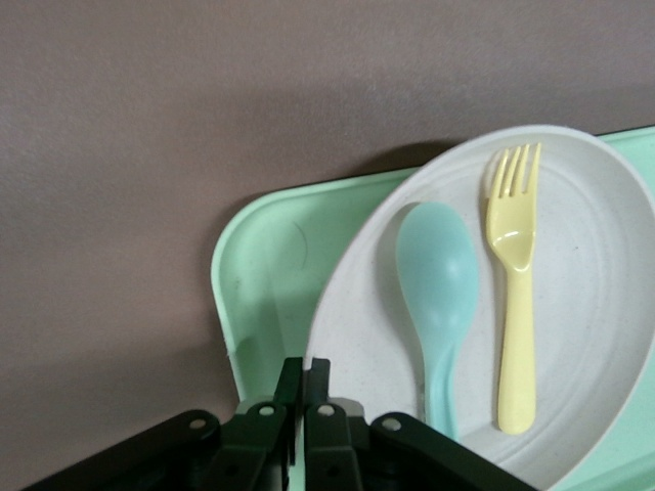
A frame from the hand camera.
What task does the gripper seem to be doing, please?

Apparently gripping or handling the plate's edge.

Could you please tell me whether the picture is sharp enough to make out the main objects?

Yes, the main objects are easy to make out, although the image is slightly soft and grainy.

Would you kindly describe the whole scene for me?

A pale round plate holding a teal spoon and a yellow fork rests on a mint green tray, which sits on a plain brownish-grey surface. A black gripper reaches in from the bottom of the view, with its jaws near the edge of the plate.

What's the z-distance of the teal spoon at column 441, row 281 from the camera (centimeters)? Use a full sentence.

Relative to the camera, the teal spoon at column 441, row 281 sits at a depth of 16.6 centimetres.

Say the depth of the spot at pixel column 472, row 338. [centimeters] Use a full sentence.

From the viewpoint of this photo, the spot at pixel column 472, row 338 is 20.0 centimetres away.

